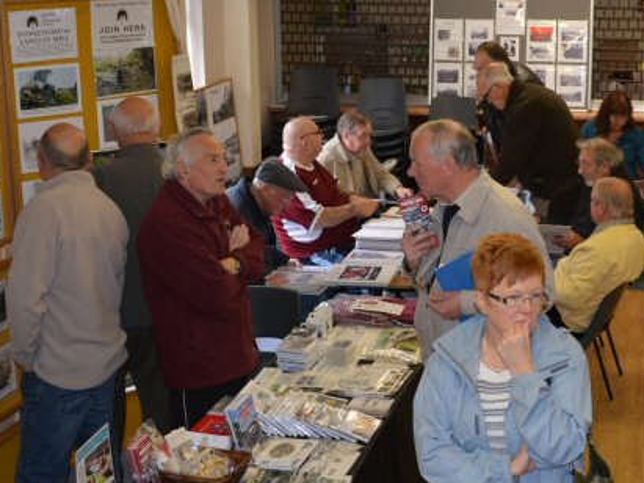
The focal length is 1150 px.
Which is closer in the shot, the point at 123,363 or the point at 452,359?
the point at 452,359

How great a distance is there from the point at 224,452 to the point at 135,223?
1.70 metres

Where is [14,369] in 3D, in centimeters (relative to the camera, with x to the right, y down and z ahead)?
(-149, 62, 593)

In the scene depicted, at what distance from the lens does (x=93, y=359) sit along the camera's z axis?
15.6 feet

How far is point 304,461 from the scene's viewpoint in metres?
4.01

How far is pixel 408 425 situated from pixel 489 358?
1463 mm

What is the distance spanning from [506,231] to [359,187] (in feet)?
10.3

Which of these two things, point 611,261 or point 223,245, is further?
point 611,261

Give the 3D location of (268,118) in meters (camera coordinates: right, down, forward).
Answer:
(-0.52, -1.22, 11.54)

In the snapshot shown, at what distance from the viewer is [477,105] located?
9.79 meters

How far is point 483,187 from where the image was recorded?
4277 millimetres

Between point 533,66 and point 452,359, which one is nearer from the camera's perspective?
point 452,359

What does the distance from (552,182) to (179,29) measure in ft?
9.30

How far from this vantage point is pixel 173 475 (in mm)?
3841

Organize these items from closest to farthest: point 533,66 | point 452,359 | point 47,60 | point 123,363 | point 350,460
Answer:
point 452,359 < point 350,460 < point 123,363 < point 47,60 < point 533,66

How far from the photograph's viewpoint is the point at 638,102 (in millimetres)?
11288

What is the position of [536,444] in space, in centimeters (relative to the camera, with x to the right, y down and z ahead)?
(58, 55, 310)

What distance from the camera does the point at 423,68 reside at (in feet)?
39.6

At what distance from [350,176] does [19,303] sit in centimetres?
295

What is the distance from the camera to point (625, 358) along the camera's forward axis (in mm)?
7629

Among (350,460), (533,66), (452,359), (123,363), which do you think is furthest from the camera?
(533,66)

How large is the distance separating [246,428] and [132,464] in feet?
1.70

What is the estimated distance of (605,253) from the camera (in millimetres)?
6046
